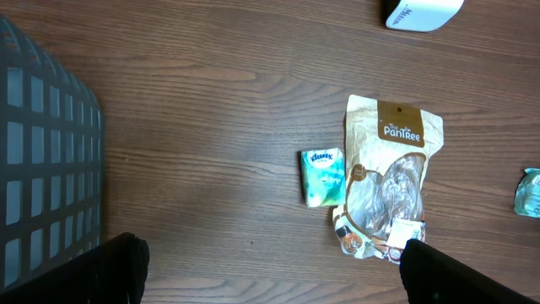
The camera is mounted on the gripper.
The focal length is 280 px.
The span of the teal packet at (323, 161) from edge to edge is 5 centimeters.
